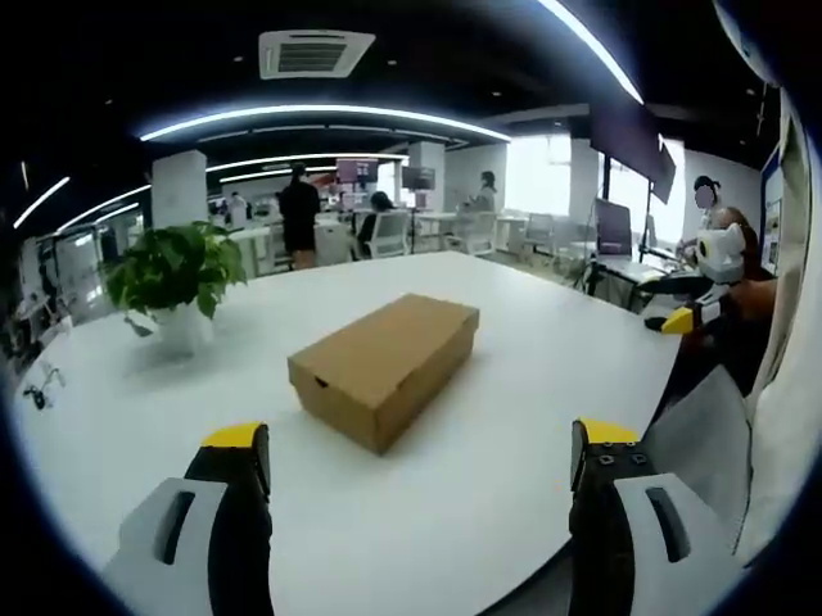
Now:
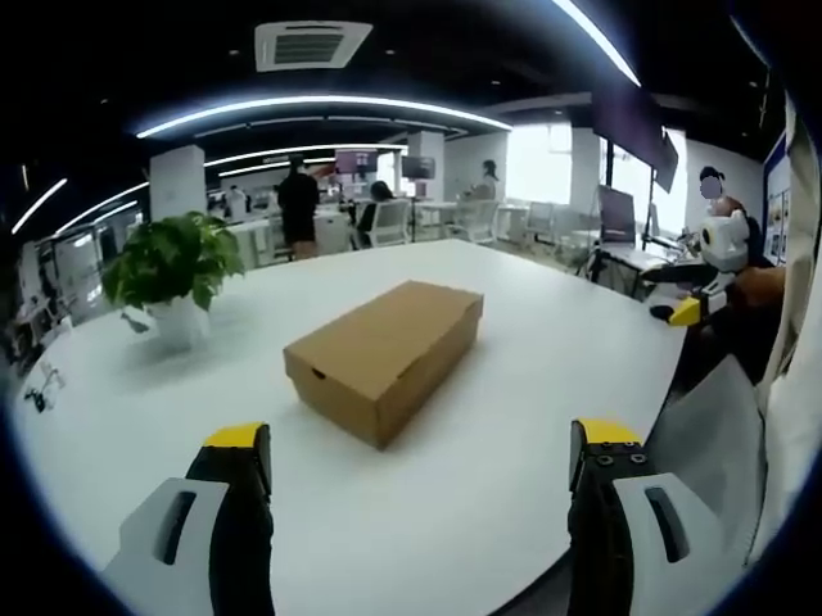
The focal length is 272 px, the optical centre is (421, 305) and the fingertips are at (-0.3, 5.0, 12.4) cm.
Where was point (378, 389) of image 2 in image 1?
[377, 397]
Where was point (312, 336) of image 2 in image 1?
[315, 347]
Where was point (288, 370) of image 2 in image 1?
[291, 378]
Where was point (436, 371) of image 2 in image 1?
[433, 381]
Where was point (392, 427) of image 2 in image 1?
[391, 434]
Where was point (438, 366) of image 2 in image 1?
[436, 376]
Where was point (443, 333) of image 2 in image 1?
[441, 344]
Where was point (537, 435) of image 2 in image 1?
[532, 442]
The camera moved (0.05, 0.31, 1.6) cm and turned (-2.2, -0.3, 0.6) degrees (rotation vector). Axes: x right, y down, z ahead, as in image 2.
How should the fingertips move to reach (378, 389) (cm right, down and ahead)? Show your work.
Same point in image 1: (377, 397)
Lens distortion: small
With the camera's turn undone = (377, 397) rotated by (2.2, 0.3, -0.6) degrees = (380, 386)
Shift in y = 386 - 389 = -3 px, too small to triangulate
Depth by eye ≈ 25.4 cm
Right of the camera ≈ -4.2 cm
Down from the camera ≈ 8.2 cm
From the fingertips = (right, down, depth) - fingertips = (-4.2, 8.2, 25.4) - (-0.3, 5.0, 12.4) = (-3.9, 3.2, 13.0) cm
Would closing now pinch that exact spot? no
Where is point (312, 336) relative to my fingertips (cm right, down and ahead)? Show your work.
Same point in image 1: (315, 347)
Lens distortion: small
With the camera's turn undone = (315, 347) rotated by (2.2, 0.3, -0.6) degrees = (318, 337)
Shift in x = 318 - 312 = 6 px, too small to triangulate
Depth by eye ≈ 33.8 cm
Right of the camera ≈ -14.3 cm
Down from the camera ≈ 4.1 cm
From the fingertips = (right, down, depth) - fingertips = (-14.3, 4.1, 33.8) - (-0.3, 5.0, 12.4) = (-14.0, -0.9, 21.4) cm
Would closing now pinch that exact spot? no
